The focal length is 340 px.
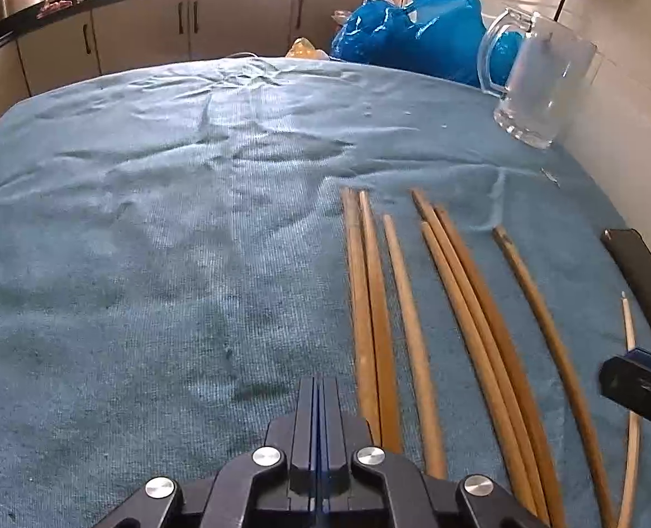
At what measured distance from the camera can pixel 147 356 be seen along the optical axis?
0.398 ft

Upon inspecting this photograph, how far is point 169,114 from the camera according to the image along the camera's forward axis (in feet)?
0.79

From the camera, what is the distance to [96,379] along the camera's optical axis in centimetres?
11.0

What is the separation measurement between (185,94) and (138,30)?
3.566ft

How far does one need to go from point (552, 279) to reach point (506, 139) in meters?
0.19

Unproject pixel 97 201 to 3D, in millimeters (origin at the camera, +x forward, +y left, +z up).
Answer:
(172, 136, 41)

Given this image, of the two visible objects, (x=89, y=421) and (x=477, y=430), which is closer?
(x=89, y=421)

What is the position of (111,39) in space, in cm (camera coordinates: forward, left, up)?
(87.7, 76.8, 85.8)

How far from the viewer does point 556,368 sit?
0.15m

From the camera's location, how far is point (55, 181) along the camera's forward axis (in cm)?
17.9

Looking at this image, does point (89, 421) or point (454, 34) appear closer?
point (89, 421)

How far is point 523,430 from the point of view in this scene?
119mm

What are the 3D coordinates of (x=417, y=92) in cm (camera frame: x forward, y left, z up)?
(33.9, -10.1, 19.3)

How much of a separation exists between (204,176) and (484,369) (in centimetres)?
18.4

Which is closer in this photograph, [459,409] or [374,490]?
[374,490]

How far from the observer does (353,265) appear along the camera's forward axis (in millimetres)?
165

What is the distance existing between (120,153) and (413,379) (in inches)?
9.10

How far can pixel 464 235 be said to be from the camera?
0.644ft

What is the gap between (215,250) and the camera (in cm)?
16.0

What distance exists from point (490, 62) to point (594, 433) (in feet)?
2.07

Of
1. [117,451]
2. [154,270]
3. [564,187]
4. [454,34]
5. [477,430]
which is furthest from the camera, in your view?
[454,34]

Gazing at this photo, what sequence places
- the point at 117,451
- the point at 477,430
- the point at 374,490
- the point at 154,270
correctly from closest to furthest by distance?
the point at 374,490 < the point at 117,451 < the point at 477,430 < the point at 154,270

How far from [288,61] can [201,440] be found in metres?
0.37
